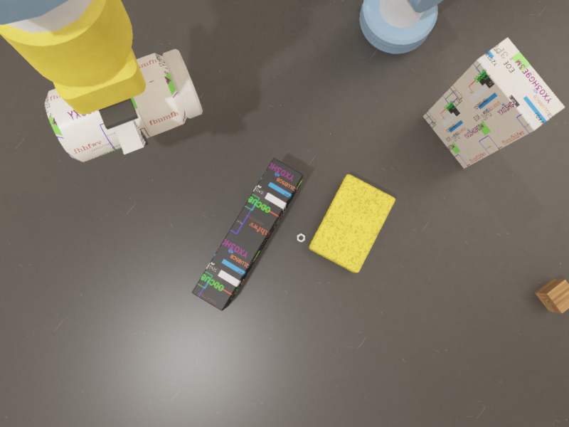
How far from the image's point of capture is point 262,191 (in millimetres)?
566

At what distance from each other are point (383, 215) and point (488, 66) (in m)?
0.208

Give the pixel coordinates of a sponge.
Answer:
[351, 223]

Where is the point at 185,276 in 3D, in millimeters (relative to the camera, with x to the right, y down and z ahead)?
(-124, 80, 630)

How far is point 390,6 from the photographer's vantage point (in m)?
0.604

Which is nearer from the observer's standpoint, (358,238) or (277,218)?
(277,218)

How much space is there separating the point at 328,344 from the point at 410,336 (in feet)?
0.342

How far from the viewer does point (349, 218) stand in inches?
23.91

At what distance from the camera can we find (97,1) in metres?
0.261

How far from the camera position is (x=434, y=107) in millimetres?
615

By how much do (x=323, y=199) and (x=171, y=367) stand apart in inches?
11.17

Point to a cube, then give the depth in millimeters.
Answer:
(555,295), 606 millimeters

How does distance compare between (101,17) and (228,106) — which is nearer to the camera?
(101,17)

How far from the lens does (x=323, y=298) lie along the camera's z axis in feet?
2.066

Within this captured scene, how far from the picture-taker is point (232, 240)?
0.559m

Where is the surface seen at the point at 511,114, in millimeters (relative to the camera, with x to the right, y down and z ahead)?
(222, -97, 489)

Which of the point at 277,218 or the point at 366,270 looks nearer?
the point at 277,218

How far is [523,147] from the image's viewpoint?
2.151ft

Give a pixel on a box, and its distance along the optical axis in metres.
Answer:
(492,105), 0.506 metres

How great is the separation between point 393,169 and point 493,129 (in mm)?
146
